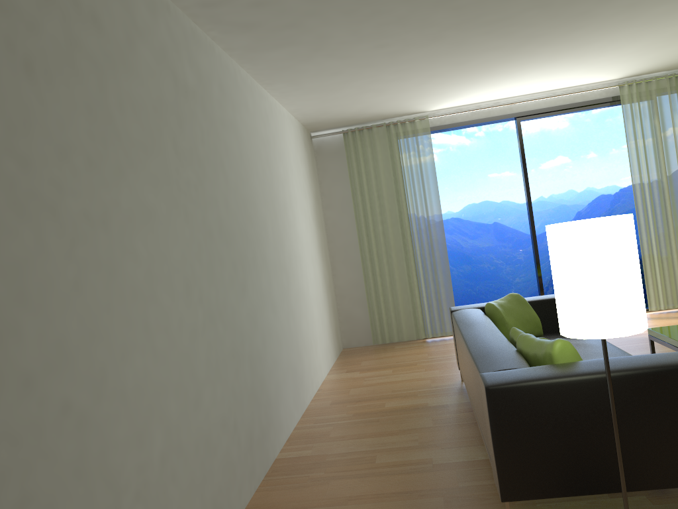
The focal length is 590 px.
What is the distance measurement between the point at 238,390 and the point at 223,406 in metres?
0.25

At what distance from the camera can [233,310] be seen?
3292mm

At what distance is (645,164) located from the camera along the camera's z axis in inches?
256

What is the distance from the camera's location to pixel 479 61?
4968 mm

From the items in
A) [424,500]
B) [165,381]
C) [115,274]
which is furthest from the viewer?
[424,500]

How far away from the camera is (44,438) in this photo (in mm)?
1587

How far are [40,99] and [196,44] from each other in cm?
168

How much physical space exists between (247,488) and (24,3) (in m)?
2.45

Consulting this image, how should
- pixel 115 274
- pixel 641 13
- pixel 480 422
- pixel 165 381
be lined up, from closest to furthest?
1. pixel 115 274
2. pixel 165 381
3. pixel 480 422
4. pixel 641 13

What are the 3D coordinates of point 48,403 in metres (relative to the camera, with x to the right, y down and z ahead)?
(-0.80, 0.41, 1.62)

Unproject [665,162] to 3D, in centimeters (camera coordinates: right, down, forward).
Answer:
(360, -102, 648)

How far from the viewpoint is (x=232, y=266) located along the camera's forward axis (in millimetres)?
3389

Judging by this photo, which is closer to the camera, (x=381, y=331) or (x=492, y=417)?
(x=492, y=417)

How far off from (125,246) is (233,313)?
1182 mm

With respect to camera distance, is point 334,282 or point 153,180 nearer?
point 153,180

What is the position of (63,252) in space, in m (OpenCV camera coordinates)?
(-0.84, -0.01, 1.79)

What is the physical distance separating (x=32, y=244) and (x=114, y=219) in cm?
49

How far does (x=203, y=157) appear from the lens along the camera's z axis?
3.16 meters

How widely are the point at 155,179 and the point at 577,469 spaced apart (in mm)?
2111

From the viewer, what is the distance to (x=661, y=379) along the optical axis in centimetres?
229

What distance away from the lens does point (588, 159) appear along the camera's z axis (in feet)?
40.4

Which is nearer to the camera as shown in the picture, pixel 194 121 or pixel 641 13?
pixel 194 121

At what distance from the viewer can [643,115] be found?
21.4 ft
